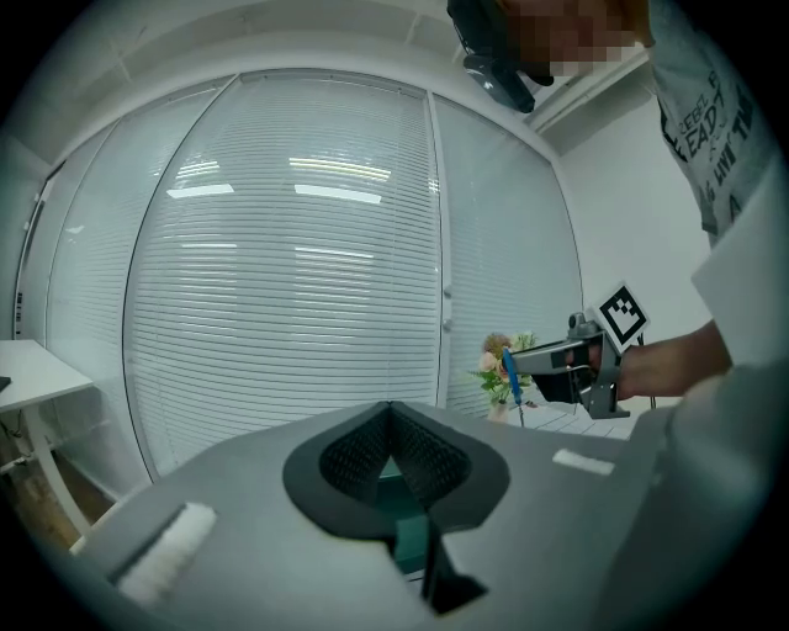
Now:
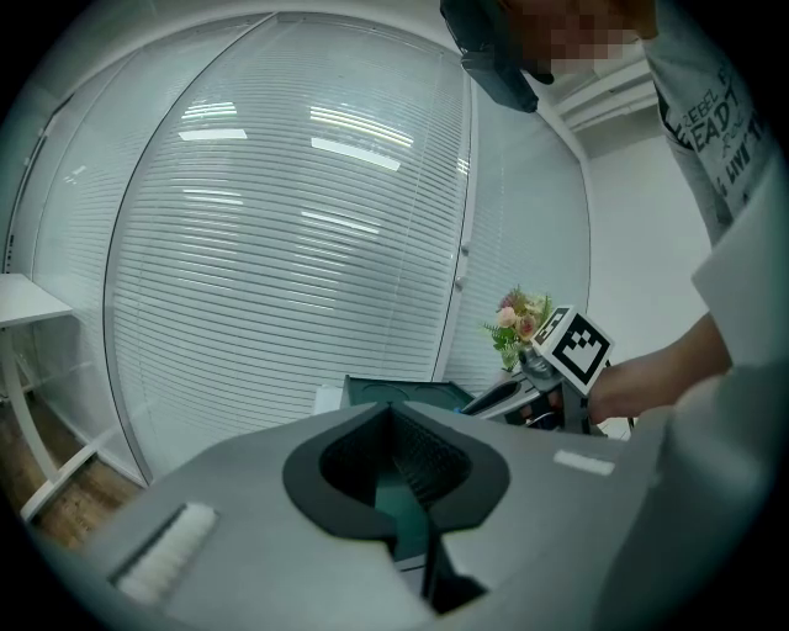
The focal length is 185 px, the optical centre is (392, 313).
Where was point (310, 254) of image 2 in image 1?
[306, 298]
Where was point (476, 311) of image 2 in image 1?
[466, 327]
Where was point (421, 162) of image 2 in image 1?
[395, 193]
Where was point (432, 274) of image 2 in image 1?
[421, 304]
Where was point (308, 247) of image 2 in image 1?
[304, 291]
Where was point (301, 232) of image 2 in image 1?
[295, 279]
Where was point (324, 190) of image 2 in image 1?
[311, 236]
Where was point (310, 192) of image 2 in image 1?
[298, 240]
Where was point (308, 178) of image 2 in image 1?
[295, 225]
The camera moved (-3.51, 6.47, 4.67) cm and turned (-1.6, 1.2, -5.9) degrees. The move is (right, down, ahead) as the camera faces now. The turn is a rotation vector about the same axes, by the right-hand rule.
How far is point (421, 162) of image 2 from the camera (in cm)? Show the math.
Match in image 1: (395, 193)
Lens distortion: too large to triangulate
Depth ≈ 46.8 cm
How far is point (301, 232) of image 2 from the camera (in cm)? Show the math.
Match in image 1: (295, 279)
Lens distortion: too large to triangulate
Depth ≈ 39.8 cm
